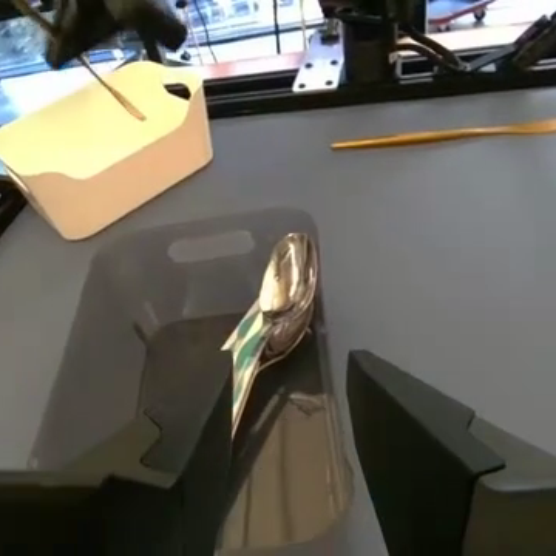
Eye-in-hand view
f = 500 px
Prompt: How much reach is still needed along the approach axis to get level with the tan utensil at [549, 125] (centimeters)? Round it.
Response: 36 cm.

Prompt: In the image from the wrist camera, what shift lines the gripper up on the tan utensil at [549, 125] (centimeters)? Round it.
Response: Right by 26 cm and up by 4 cm.

